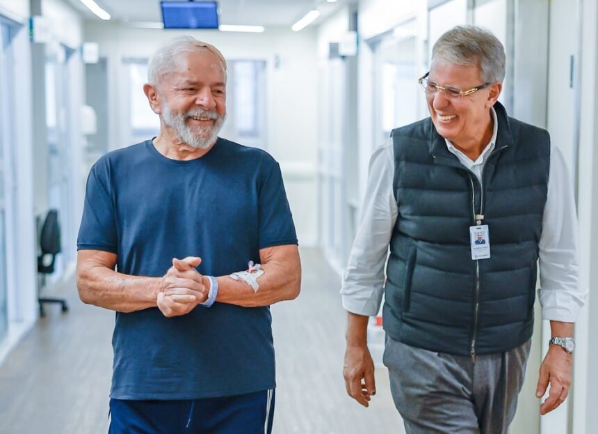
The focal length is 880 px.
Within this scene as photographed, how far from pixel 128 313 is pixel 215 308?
0.22 m

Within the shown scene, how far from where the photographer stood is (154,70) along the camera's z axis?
2.22 m

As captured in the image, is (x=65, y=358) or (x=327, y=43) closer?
(x=65, y=358)

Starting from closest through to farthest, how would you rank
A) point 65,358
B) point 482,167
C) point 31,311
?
point 482,167, point 65,358, point 31,311

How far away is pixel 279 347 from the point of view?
655 centimetres

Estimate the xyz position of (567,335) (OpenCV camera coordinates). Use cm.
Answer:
(75, 33, 245)

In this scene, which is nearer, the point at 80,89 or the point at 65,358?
the point at 65,358

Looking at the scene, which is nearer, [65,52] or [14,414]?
[14,414]

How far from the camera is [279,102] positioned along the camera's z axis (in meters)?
12.2

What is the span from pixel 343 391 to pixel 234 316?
11.1 ft

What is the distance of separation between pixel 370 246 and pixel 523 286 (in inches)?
16.9

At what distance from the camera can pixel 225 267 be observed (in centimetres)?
215

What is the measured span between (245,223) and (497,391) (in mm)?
845

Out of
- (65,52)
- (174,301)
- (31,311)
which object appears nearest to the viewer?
(174,301)

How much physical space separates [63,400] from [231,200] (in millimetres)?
3473

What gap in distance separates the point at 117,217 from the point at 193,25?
5.42 m

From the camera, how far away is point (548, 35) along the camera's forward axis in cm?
362

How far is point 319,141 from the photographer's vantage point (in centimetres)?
1223

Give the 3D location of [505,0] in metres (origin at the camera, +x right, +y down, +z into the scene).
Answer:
(0.87, -0.91, 3.70)

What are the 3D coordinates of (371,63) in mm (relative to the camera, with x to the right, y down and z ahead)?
(708, -1498, 8555)

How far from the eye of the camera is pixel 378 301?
8.29 ft

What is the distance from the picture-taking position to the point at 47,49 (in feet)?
28.1

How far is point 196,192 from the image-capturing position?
2.17 meters
